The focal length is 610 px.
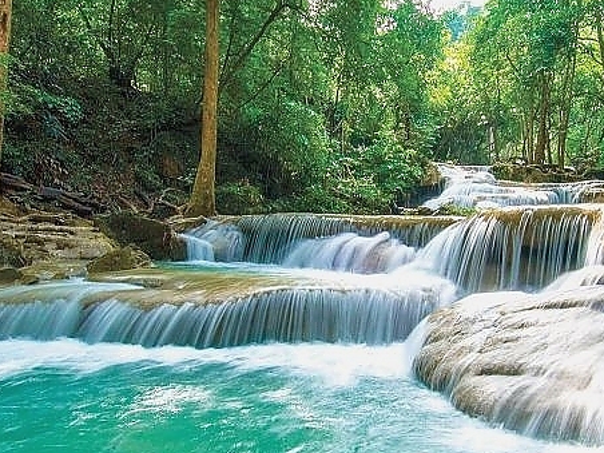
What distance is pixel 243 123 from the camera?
17.2m

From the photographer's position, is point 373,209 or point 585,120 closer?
point 373,209

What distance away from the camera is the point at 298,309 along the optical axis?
6.91 meters

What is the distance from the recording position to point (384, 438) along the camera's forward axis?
12.8 ft

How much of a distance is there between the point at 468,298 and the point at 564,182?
15915mm

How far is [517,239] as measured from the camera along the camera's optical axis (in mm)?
8518

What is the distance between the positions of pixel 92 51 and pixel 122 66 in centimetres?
98

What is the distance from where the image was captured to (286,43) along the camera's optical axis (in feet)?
56.8

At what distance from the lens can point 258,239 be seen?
40.5 ft

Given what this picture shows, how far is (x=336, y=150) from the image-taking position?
1961 centimetres

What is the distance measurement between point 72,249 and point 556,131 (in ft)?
88.3

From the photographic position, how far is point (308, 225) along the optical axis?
39.2 ft

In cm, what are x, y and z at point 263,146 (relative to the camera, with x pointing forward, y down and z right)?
(1736, -224, -103)

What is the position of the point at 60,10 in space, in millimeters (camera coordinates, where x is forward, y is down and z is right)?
(15627, -5218, -5775)

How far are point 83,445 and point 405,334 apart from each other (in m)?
3.90

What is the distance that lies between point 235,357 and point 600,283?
3.97 metres

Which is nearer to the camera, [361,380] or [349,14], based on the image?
[361,380]

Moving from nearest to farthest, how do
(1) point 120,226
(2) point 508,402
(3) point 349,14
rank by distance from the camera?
1. (2) point 508,402
2. (1) point 120,226
3. (3) point 349,14

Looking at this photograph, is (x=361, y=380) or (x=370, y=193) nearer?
(x=361, y=380)

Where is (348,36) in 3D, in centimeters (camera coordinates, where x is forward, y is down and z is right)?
(1439, -443, 110)

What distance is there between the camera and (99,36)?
1818 centimetres

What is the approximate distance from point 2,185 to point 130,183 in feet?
11.0

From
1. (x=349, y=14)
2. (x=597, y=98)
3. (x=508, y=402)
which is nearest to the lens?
(x=508, y=402)
